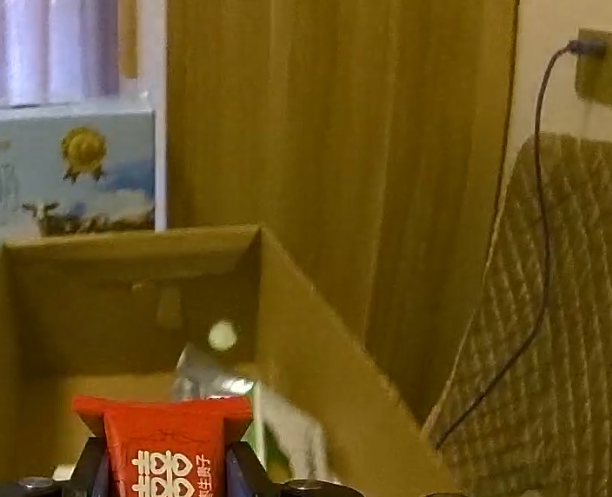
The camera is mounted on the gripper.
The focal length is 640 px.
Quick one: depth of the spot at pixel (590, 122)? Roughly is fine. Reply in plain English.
Relative to the camera, the spot at pixel (590, 122) sits at a depth of 78 cm.
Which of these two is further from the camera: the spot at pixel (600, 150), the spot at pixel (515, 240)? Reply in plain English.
Measured from the camera, the farther of the spot at pixel (600, 150) and the spot at pixel (515, 240) is the spot at pixel (515, 240).
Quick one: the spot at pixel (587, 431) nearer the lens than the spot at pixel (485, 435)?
yes
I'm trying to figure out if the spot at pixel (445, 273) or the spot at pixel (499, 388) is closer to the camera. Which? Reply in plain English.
The nearer to the camera, of the spot at pixel (445, 273) and the spot at pixel (499, 388), is the spot at pixel (499, 388).
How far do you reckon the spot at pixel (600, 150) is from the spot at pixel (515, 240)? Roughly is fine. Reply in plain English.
The spot at pixel (515, 240) lies at a distance from the spot at pixel (600, 150) of about 18 cm.
